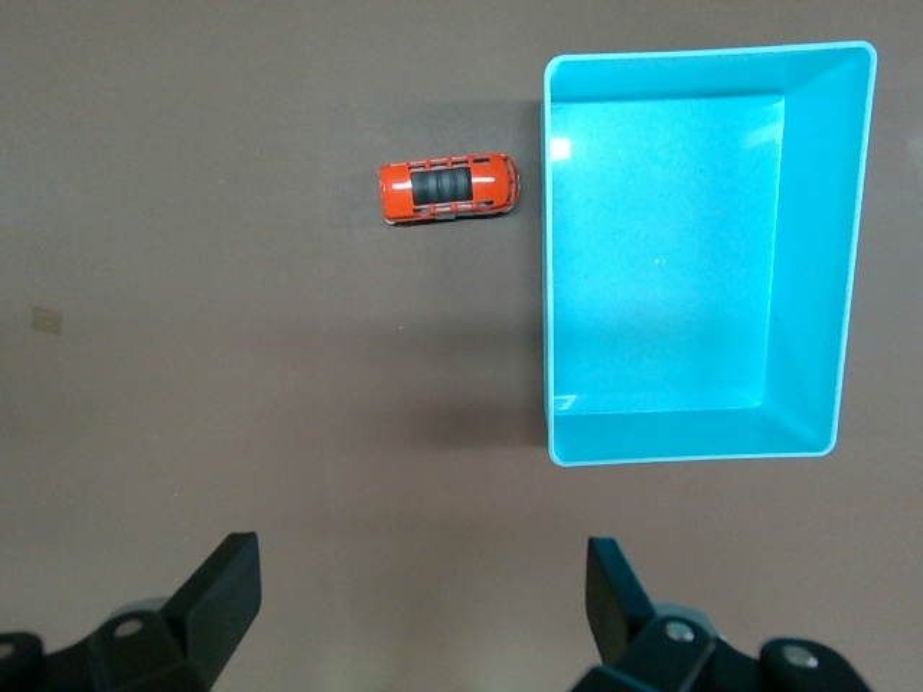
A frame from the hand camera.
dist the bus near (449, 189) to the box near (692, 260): 0.241 meters
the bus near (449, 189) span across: 0.049 meters
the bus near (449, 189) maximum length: 0.120 meters
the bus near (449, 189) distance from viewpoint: 0.467 meters
